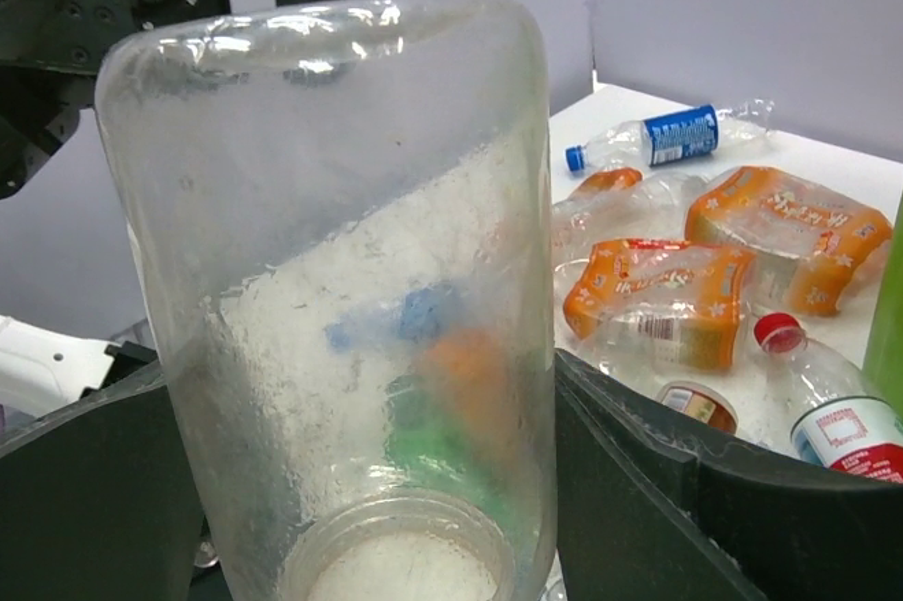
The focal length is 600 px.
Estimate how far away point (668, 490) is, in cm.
8.2
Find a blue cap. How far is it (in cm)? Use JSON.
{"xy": [574, 154], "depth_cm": 74.4}
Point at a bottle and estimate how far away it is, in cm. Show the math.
Position in the image: (852, 438)
Edge pixels: (792, 442), (869, 383)
Size in the image = √((869 - 792)² + (442 - 383)²) = 97 px
Physical size ≈ 6.2 cm
Distance = focal length × physical size / size in the image = 600 × 6.2 / 97 = 38.4 cm
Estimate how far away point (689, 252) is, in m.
0.527
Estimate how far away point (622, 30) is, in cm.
86.1
